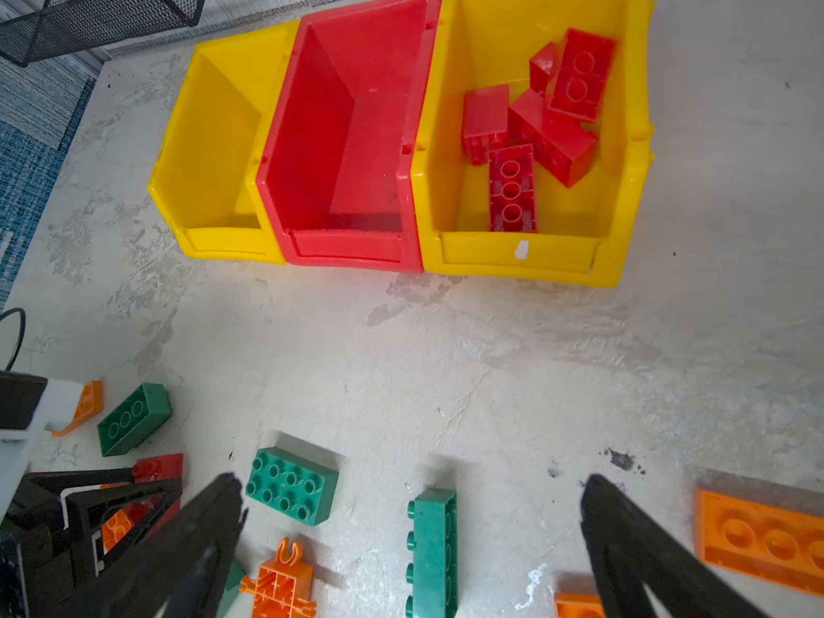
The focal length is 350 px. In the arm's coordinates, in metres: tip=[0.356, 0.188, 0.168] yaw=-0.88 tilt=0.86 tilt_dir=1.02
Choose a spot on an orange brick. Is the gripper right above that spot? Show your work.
Orange brick: pixel (803, 552)
Spot straight below the gripper: (487, 461)
Gap right in the image ≈ 0.146 m
Gap up in the image ≈ -0.034 m
Image right, in the arm's axes = (cos(yaw), sin(yaw)) = (cos(-0.88), sin(-0.88)) = (0.637, -0.771)
Image up, in the arm's axes = (-sin(yaw), cos(yaw)) = (0.771, 0.637)
Move = gap right * image right + gap up * image up = 0.146 * (0.637, -0.771) + (-0.034) * (0.771, 0.637) = (0.067, -0.134) m
Goal = tip + move = (0.356, 0.188) + (0.067, -0.134) = (0.423, 0.054) m
Distance to move = sqrt(0.067^2 + (-0.134)^2) = 0.150 m
Lined up (within 0.02 m)? 0.150 >= 0.02, so no
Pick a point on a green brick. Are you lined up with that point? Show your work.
Green brick: pixel (291, 483)
Spot straight below the gripper: (487, 461)
Gap right in the image ≈ -0.134 m
Gap up in the image ≈ -0.015 m
Image right, in the arm's axes = (cos(yaw), sin(yaw)) = (cos(-0.88), sin(-0.88)) = (0.637, -0.771)
Image up, in the arm's axes = (-sin(yaw), cos(yaw)) = (0.771, 0.637)
Move = gap right * image right + gap up * image up = -0.134 * (0.637, -0.771) + (-0.015) * (0.771, 0.637) = (-0.097, 0.094) m
Goal = tip + move = (0.356, 0.188) + (-0.097, 0.094) = (0.259, 0.282) m
Distance to move = sqrt((-0.097)^2 + 0.094^2) = 0.135 m
Lined up (within 0.02 m)? 0.135 >= 0.02, so no
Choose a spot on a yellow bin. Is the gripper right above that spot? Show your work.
Yellow bin: pixel (491, 33)
Spot straight below the gripper: (487, 461)
Gap right in the image ≈ 0.032 m
Gap up in the image ≈ 0.272 m
Image right, in the arm's axes = (cos(yaw), sin(yaw)) = (cos(-0.88), sin(-0.88)) = (0.637, -0.771)
Image up, in the arm's axes = (-sin(yaw), cos(yaw)) = (0.771, 0.637)
Move = gap right * image right + gap up * image up = 0.032 * (0.637, -0.771) + 0.272 * (0.771, 0.637) = (0.230, 0.149) m
Goal = tip + move = (0.356, 0.188) + (0.230, 0.149) = (0.586, 0.337) m
Distance to move = sqrt(0.230^2 + 0.149^2) = 0.274 m
Lined up (within 0.02 m)? 0.274 >= 0.02, so no
